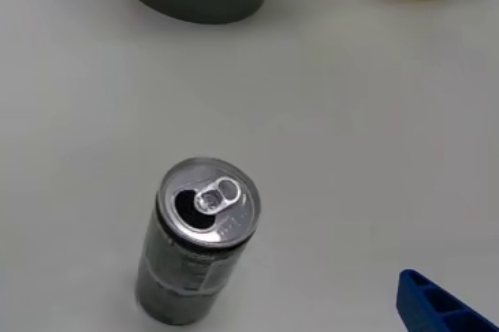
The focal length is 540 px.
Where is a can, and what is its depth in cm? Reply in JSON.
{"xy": [198, 242], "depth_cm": 25.5}
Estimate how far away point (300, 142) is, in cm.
45.1
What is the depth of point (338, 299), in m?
0.36
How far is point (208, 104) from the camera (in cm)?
45.7
